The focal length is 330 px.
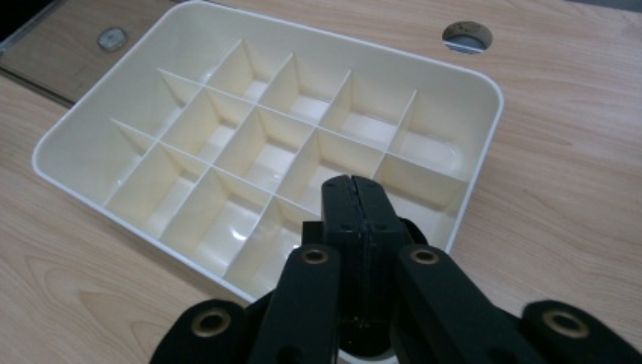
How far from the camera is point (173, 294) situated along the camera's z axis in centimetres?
25.7

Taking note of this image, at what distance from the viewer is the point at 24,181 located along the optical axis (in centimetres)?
32.9

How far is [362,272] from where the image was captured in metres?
0.081

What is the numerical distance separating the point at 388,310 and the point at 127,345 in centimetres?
24.6

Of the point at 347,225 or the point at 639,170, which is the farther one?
the point at 639,170

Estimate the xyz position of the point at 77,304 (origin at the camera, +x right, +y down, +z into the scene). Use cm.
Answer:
(-19.6, 9.9, 26.3)

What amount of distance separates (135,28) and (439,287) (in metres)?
0.492

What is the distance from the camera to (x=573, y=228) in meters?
0.242

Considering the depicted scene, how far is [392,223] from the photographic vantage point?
0.083 meters

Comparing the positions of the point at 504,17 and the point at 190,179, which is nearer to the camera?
the point at 190,179

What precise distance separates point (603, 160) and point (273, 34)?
0.957ft

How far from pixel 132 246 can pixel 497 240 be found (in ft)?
0.971

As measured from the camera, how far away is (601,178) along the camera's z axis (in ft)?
0.840

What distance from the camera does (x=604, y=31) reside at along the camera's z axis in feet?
1.059

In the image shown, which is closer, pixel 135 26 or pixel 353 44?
pixel 353 44

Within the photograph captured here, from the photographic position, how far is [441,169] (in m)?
0.274

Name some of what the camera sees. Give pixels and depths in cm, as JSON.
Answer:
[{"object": "white tray", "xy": [55, 144], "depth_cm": 24.9}]

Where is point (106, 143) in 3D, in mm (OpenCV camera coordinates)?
(-188, -34, 287)
